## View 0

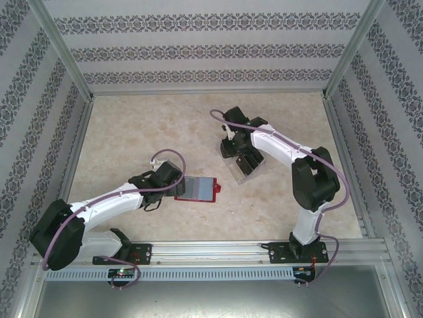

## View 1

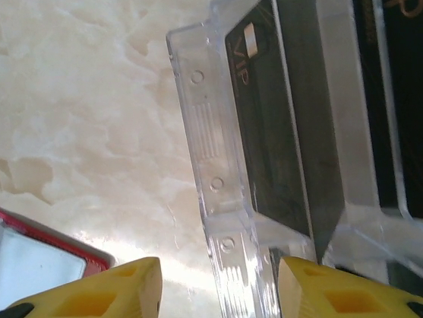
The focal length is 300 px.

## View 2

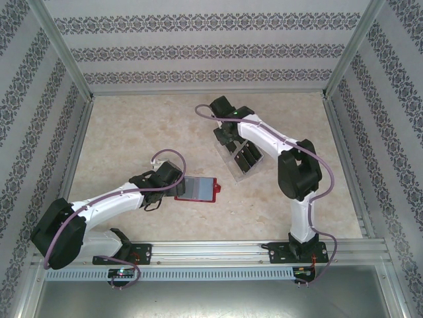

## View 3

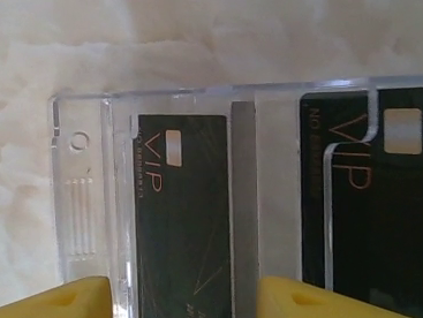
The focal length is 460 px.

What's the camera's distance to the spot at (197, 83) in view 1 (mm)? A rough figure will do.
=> 170 mm
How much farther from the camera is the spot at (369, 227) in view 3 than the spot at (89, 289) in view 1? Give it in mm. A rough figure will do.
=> 43 mm
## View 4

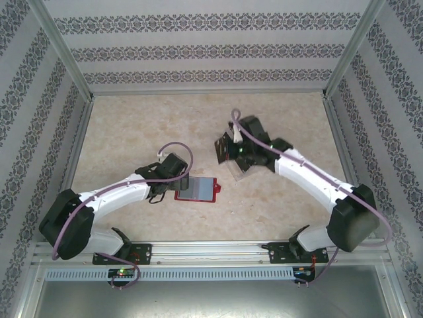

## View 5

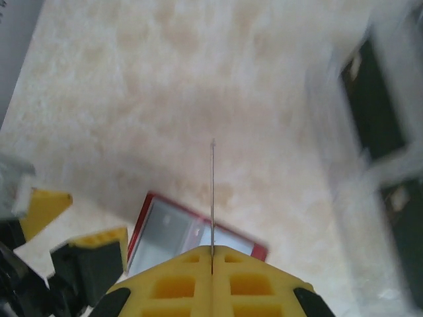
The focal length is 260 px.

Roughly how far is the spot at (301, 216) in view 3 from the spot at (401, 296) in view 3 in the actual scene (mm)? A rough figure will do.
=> 30 mm
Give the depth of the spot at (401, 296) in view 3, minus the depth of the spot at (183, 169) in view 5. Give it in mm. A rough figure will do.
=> -197 mm
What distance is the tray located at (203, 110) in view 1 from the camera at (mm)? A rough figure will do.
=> 171 mm
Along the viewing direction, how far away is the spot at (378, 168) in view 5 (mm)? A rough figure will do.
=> 186 mm
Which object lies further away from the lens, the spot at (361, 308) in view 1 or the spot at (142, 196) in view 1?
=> The spot at (142, 196) in view 1
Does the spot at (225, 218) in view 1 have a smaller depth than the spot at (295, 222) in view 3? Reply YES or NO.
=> NO
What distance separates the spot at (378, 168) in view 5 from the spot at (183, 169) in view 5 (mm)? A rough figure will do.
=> 197 mm
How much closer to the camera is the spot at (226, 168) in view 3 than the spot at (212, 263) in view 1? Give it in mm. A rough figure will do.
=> 65 mm
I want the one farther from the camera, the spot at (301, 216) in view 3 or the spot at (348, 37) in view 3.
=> The spot at (348, 37) in view 3
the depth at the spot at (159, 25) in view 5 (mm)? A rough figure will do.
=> 373 mm
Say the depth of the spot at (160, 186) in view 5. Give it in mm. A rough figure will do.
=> 321 mm
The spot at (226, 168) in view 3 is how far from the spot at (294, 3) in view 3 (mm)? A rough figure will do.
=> 109 mm
